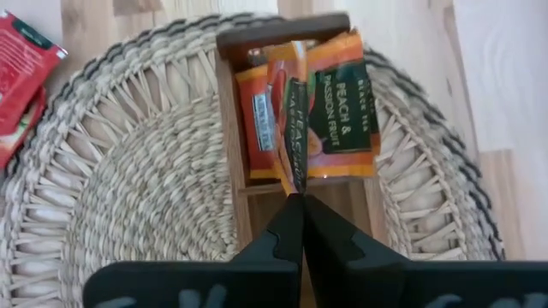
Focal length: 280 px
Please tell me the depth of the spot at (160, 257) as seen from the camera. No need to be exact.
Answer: That's 20 cm.
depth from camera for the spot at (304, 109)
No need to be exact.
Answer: About 11 cm.
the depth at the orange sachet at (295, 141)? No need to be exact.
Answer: Maybe 11 cm.
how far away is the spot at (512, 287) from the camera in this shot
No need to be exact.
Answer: Estimated at 4 cm.
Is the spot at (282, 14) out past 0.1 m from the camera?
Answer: Yes.
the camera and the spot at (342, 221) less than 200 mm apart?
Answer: Yes.
